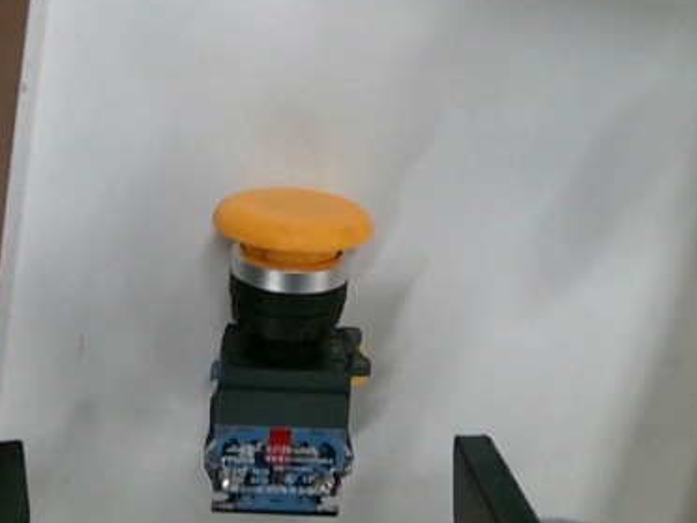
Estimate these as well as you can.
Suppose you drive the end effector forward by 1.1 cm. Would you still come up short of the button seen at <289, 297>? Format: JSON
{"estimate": true}
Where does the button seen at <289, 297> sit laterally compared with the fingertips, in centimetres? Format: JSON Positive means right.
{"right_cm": 1}
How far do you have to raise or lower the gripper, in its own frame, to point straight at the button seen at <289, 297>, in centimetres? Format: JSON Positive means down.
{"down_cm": -3}
